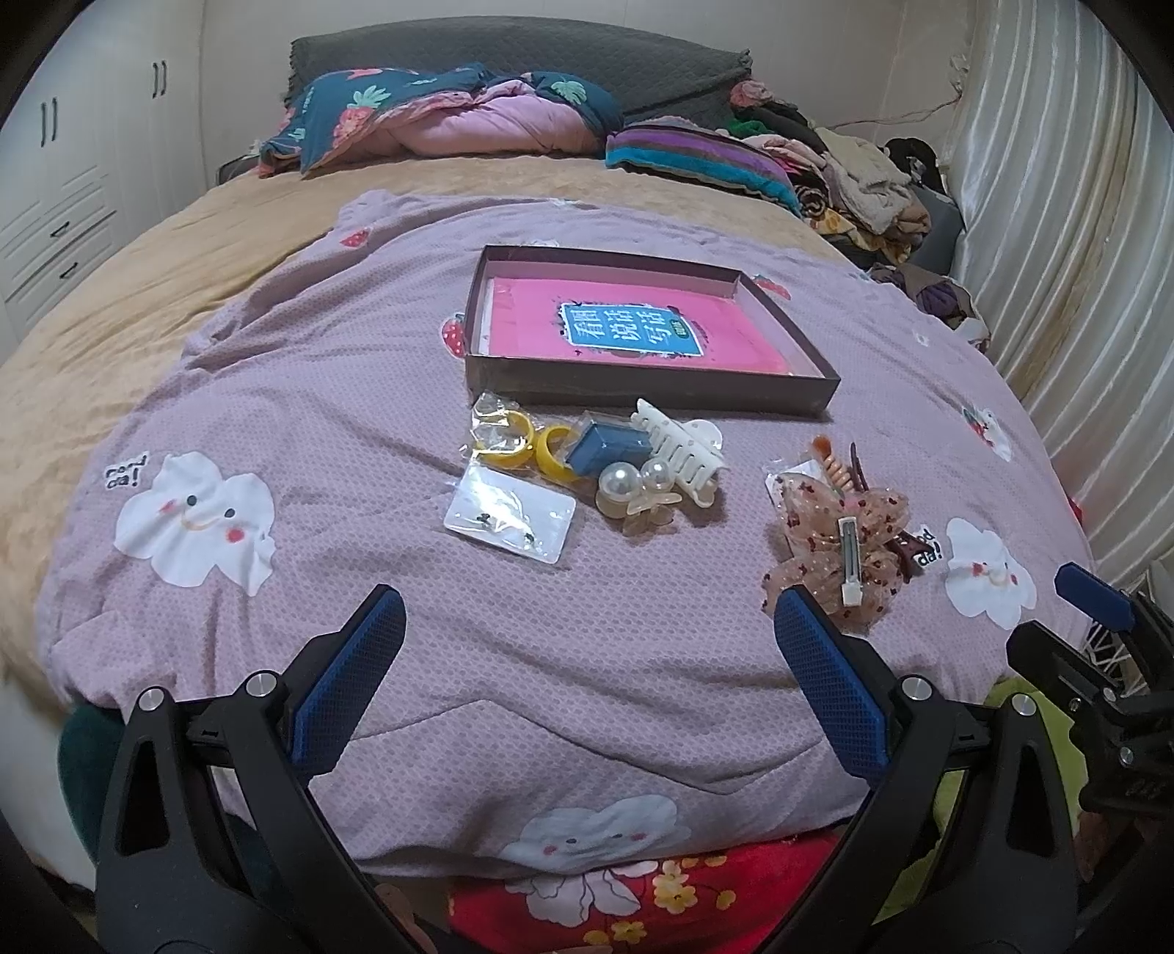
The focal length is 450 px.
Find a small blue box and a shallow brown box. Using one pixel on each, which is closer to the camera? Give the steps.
Small blue box: pixel (601, 445), depth ≈ 24.5 cm
Shallow brown box: pixel (800, 392), depth ≈ 33.8 cm
Depths: 24.5 < 33.8
Closer: small blue box
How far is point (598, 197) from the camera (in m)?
0.782
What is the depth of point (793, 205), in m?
1.133
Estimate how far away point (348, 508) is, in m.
0.231
